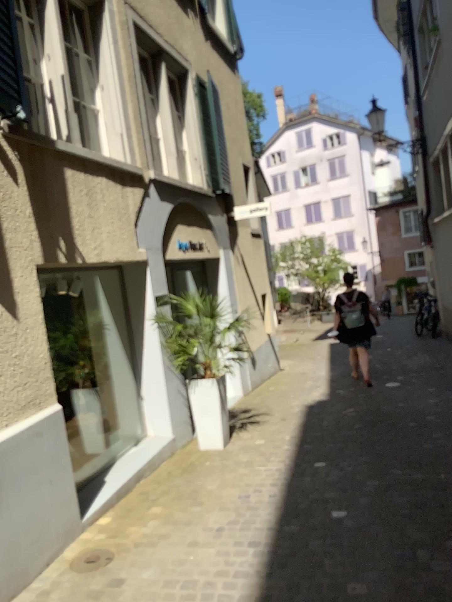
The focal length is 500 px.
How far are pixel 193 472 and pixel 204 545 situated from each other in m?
1.26

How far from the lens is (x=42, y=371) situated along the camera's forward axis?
3139 millimetres

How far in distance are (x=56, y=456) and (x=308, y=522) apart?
1.65m

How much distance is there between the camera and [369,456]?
13.6 ft

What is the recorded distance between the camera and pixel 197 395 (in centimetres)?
480

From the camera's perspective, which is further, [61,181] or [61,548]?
[61,181]

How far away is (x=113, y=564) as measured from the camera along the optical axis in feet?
9.36

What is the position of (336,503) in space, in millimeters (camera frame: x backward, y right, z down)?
(-3338, 736, 1369)

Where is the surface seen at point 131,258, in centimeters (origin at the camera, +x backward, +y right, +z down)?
(-450, -86, -37)

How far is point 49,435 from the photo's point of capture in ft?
10.3

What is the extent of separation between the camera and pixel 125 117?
4.81 metres

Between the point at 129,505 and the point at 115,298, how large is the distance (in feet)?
6.59

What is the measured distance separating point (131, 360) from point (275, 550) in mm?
2588

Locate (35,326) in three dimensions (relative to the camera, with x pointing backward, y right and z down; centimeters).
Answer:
(-313, -120, 17)

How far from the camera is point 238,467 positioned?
418cm

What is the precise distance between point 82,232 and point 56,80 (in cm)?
133

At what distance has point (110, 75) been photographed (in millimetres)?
4676

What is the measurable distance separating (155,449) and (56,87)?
3280mm

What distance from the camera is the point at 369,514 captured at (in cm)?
312
